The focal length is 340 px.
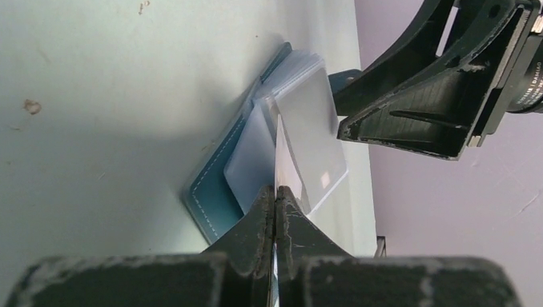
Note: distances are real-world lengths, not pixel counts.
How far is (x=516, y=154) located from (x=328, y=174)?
1.523 ft

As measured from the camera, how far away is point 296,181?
20.9 centimetres

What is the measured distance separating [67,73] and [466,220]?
2.126 ft

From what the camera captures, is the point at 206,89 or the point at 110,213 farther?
the point at 206,89

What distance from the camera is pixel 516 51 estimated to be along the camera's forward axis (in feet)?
0.647

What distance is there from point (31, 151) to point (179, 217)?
61 millimetres

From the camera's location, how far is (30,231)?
0.087 metres

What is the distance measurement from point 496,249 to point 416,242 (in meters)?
0.129

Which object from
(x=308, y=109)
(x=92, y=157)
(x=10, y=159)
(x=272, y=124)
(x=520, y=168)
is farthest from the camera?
(x=520, y=168)

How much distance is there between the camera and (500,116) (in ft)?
0.728

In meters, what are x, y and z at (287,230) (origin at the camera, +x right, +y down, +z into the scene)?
(0.004, 0.021, 0.095)

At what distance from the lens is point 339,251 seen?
0.081 metres

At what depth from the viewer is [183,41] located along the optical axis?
0.147 m

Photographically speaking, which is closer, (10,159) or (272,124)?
(10,159)

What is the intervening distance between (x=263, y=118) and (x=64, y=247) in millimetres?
116

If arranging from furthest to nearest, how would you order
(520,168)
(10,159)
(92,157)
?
1. (520,168)
2. (92,157)
3. (10,159)

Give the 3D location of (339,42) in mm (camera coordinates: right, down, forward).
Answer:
(84, -138, 425)

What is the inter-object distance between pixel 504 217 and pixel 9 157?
2.202 feet

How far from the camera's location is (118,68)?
0.115 metres

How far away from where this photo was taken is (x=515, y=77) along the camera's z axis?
0.208m

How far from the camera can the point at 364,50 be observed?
1.988 feet

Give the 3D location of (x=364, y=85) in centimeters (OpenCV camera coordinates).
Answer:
(7.0, -5.1, 25.9)

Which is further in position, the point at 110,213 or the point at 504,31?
the point at 504,31
